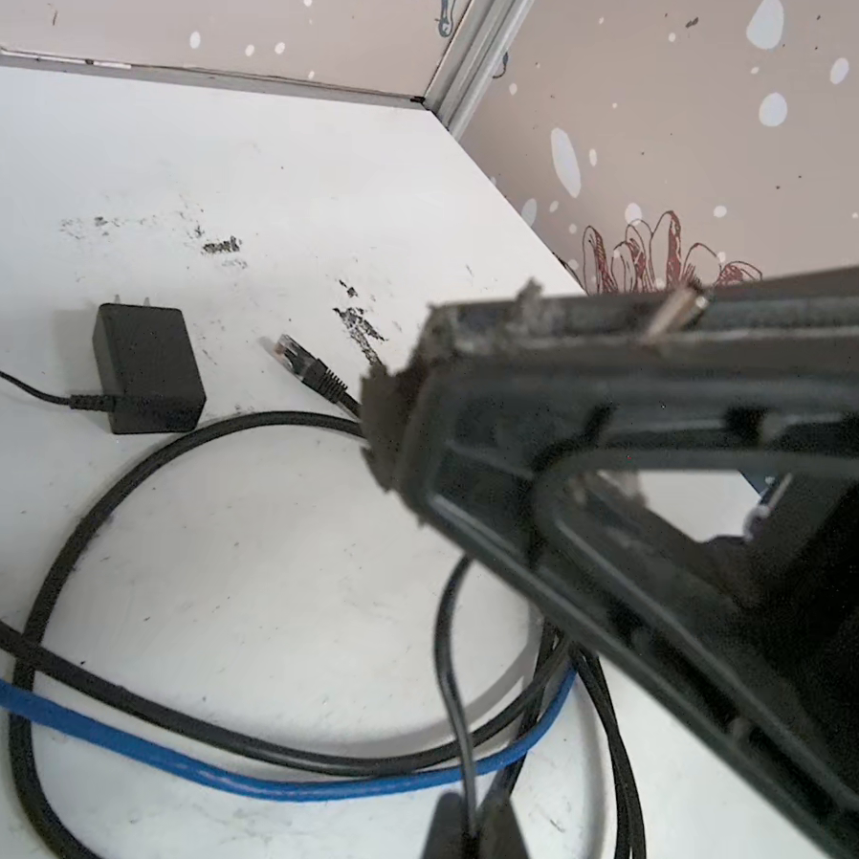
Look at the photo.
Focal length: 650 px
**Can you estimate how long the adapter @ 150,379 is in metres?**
I'd say 0.055 meters.

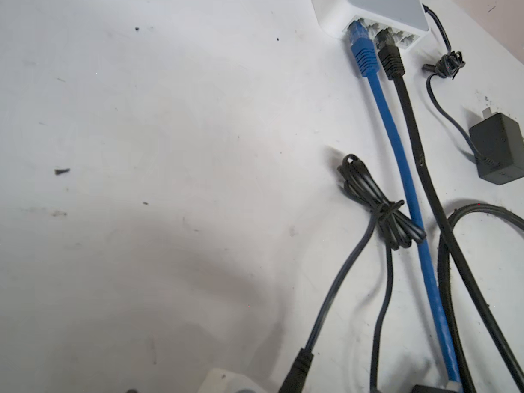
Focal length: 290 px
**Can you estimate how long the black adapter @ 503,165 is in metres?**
I'd say 0.057 meters.

